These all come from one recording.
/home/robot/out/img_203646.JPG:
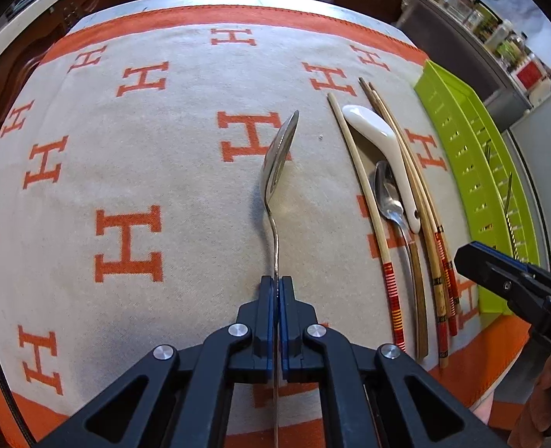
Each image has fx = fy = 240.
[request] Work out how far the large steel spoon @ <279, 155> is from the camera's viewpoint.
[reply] 13.4 centimetres.
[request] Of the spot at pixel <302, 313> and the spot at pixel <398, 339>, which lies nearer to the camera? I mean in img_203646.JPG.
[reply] The spot at pixel <302, 313>.
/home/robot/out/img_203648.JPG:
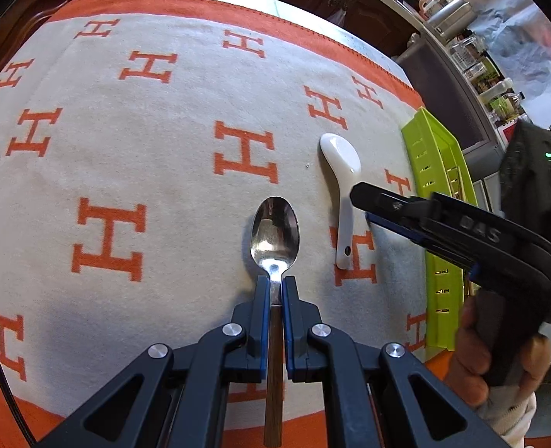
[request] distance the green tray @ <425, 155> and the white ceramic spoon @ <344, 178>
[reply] 14.8 centimetres.
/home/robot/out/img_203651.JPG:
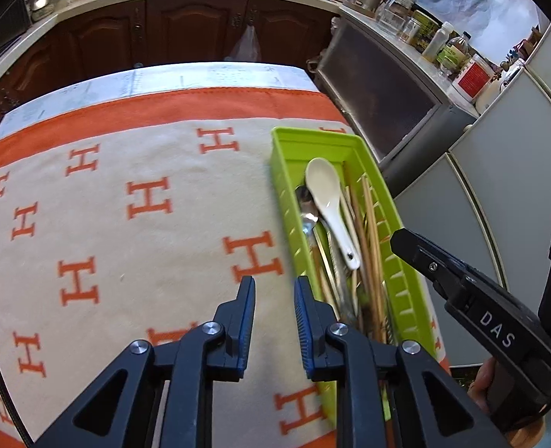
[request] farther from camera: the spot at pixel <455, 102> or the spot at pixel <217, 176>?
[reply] The spot at pixel <455, 102>.
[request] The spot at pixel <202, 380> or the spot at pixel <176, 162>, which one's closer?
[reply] The spot at pixel <202, 380>.
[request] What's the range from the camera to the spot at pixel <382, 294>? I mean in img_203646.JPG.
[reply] 14.4 centimetres.
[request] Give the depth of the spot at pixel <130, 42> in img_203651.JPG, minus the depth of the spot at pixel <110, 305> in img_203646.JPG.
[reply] 45.9 centimetres.
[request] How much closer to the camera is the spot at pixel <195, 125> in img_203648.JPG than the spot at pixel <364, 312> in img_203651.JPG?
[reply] 4.8 centimetres.
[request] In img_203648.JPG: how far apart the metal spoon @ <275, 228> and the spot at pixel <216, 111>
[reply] 10.6 centimetres.
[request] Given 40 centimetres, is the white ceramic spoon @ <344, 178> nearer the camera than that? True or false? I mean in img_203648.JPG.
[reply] True.
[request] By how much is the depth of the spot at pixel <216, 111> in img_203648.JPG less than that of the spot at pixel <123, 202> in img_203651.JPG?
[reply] 4.2 centimetres.
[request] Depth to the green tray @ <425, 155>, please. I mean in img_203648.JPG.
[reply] 24.4 centimetres.
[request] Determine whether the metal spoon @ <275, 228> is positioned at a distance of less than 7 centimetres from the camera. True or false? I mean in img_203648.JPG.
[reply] False.
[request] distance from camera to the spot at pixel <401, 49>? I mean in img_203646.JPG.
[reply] 28.8 centimetres.
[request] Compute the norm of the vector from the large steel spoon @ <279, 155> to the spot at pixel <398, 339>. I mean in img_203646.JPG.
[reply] 14.5 centimetres.
